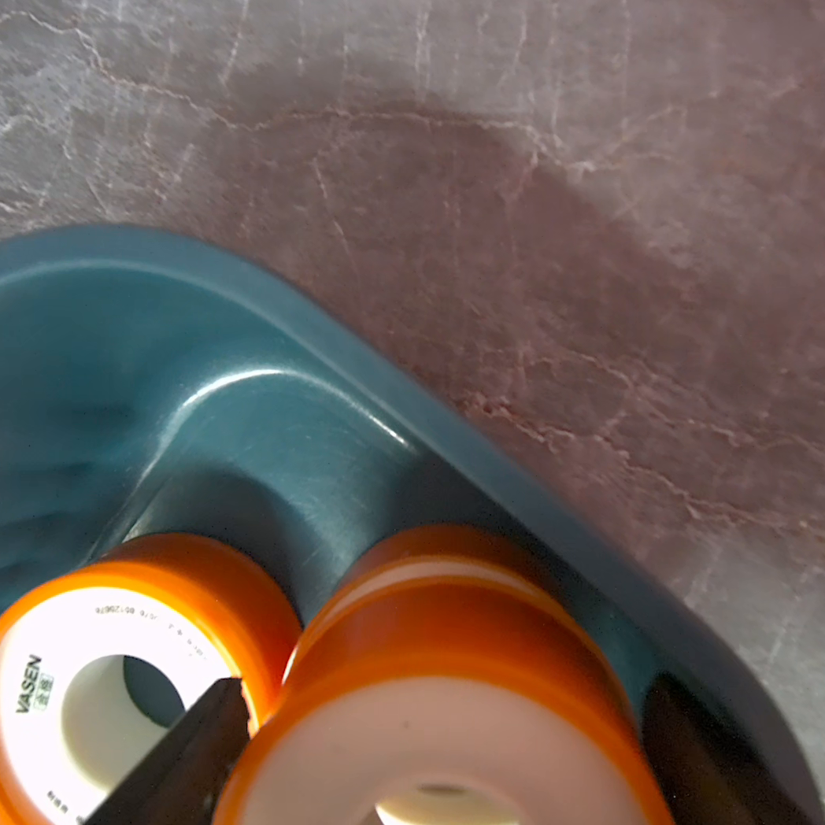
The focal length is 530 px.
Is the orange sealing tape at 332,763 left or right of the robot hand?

Left

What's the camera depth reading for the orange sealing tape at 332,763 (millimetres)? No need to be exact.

73 millimeters

